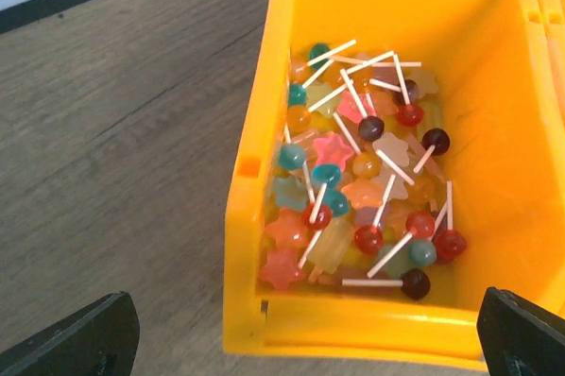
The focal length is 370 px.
The orange bin at (458, 12) lies ahead of the gripper tips, along the gripper axis, by 13.4 cm.
Measured left/right from the fingertips, the orange bin at (458, 12) sits 7.7 cm right.
As shown by the wrist cam, the gripper reaches the orange bin at (458, 12) in aim by moving up.
